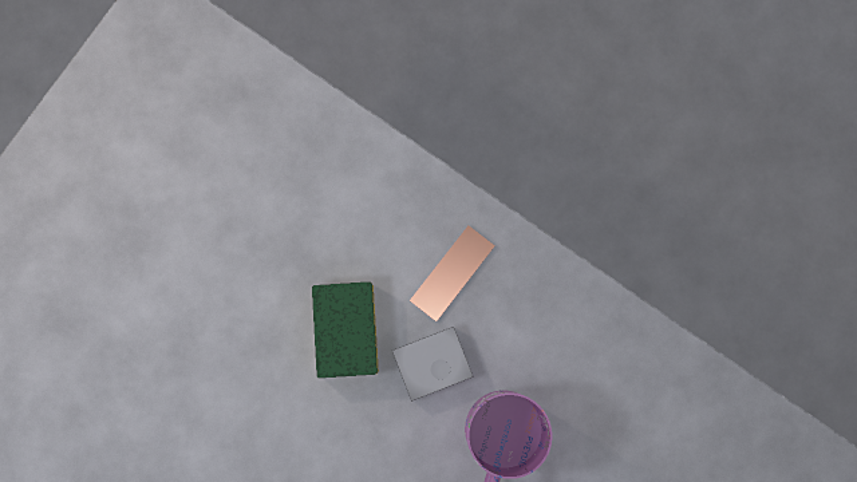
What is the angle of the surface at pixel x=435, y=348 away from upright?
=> 90°.
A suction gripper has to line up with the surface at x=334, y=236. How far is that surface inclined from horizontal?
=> 0°.
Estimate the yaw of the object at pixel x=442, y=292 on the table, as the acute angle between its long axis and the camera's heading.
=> 39°.
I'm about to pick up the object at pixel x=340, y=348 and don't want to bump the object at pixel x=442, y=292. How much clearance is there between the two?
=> 4 cm.
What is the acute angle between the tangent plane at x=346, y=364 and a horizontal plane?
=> 0°.
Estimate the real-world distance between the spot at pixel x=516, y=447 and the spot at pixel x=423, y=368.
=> 12 cm.
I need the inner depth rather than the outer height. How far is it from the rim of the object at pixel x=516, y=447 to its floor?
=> 8 cm.
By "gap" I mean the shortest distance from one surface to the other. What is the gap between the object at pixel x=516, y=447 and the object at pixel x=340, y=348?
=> 10 cm.
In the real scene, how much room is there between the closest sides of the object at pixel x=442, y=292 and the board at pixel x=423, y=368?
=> 1 cm.
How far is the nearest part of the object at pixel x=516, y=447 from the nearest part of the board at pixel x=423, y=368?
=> 2 cm.
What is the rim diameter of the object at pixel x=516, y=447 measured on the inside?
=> 7 cm.
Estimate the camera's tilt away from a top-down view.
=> 6°.
